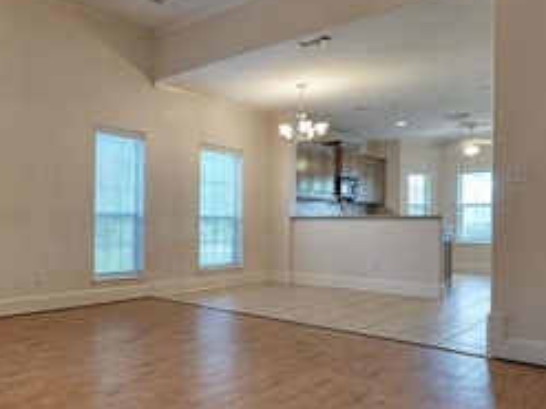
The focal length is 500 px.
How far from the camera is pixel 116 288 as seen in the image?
5560 millimetres

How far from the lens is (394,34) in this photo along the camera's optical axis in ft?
17.2

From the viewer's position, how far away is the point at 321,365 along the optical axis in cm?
352

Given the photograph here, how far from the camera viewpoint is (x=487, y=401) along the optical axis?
3.11 metres

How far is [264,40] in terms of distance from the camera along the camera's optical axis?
5.27m

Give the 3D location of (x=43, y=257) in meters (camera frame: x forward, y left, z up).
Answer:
(4.71, 2.37, -0.55)

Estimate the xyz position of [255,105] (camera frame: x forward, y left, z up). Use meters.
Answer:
(7.81, 0.41, 1.45)

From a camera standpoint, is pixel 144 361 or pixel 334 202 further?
pixel 334 202

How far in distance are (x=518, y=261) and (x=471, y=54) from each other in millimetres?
2852

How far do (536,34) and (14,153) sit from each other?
4172 millimetres

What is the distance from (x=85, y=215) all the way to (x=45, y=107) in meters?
1.24

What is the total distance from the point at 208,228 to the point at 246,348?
11.8ft

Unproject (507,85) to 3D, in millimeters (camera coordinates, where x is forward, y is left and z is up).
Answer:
(4143, -1449, 792)

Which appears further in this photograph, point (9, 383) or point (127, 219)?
point (127, 219)

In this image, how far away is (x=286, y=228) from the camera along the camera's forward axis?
8.35 meters

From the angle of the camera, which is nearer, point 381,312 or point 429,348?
point 429,348

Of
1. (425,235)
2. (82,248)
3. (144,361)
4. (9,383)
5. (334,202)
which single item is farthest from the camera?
(334,202)

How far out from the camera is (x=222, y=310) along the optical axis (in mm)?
5413

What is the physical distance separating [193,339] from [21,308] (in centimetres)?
185

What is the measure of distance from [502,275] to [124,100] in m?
4.03

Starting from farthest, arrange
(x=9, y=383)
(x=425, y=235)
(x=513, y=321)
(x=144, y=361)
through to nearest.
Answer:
(x=425, y=235) > (x=513, y=321) > (x=144, y=361) > (x=9, y=383)

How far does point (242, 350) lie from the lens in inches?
149

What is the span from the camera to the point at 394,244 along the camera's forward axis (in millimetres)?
7569
